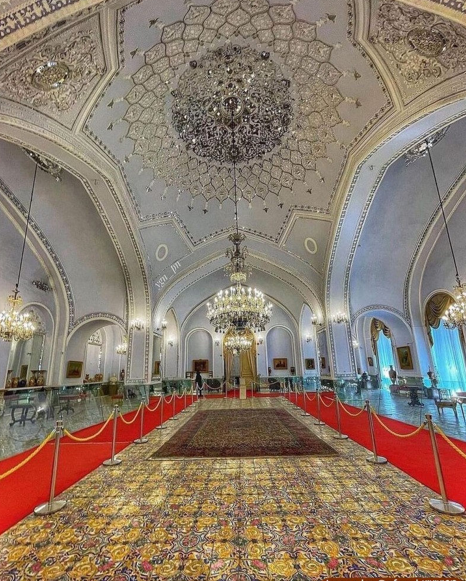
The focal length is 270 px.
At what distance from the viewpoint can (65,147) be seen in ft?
20.0

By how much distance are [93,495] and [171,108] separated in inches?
324

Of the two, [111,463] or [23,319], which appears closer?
[111,463]

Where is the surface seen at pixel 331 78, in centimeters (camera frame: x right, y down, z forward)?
(231, -499, 637)

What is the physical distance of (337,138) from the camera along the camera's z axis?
7588 millimetres

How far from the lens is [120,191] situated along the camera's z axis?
842 cm

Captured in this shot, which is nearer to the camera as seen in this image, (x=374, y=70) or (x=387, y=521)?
(x=387, y=521)

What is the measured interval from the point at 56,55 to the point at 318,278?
1027cm

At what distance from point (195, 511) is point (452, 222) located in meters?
11.1

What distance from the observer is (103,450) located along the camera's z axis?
450 centimetres

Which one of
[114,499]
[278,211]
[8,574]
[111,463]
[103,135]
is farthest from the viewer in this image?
[278,211]

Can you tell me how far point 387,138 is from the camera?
647 centimetres

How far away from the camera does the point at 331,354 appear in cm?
1106

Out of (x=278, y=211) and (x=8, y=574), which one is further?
(x=278, y=211)

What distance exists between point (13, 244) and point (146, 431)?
704 cm

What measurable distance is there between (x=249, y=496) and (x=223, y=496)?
0.28m

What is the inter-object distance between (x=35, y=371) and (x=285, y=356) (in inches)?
516

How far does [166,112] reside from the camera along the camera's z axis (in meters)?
7.16

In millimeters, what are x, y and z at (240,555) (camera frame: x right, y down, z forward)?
(53, 1959, 1931)

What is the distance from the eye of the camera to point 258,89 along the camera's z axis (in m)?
6.90

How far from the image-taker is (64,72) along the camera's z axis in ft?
16.2

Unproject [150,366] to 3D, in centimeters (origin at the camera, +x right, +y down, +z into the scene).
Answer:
(-337, 315, 1092)

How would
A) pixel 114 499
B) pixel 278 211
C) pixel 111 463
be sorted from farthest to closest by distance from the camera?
pixel 278 211 → pixel 111 463 → pixel 114 499
